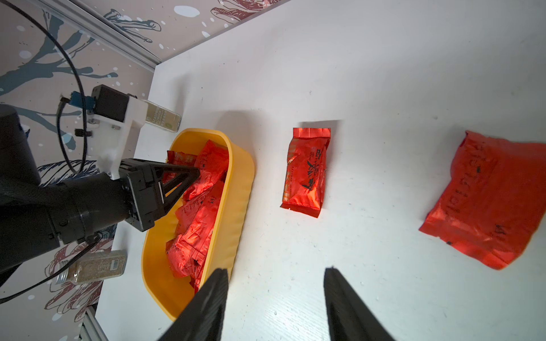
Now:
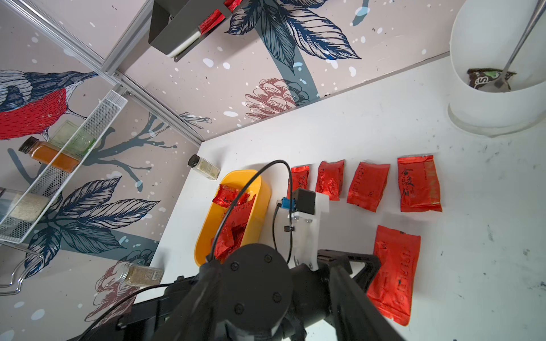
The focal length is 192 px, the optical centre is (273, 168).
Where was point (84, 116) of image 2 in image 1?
out of view
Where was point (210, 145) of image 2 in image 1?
[166, 72]
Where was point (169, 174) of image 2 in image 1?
hidden
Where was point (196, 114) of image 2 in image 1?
[131, 14]
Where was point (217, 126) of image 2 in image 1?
[172, 35]
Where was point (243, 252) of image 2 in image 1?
moved
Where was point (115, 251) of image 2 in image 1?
hidden
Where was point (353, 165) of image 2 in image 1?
[434, 134]
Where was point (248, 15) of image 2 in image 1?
out of view
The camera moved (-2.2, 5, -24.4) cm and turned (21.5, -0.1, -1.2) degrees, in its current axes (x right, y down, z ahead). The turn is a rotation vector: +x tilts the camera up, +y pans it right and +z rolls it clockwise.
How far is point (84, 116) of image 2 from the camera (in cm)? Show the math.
Match in image 1: out of view, so can't triangulate
Estimated depth ≈ 63.1 cm
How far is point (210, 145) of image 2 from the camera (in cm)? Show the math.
Match in image 1: (166, 72)
Lens distortion: small, but non-square pixels can throw off triangulation
Estimated depth ≈ 85.6 cm
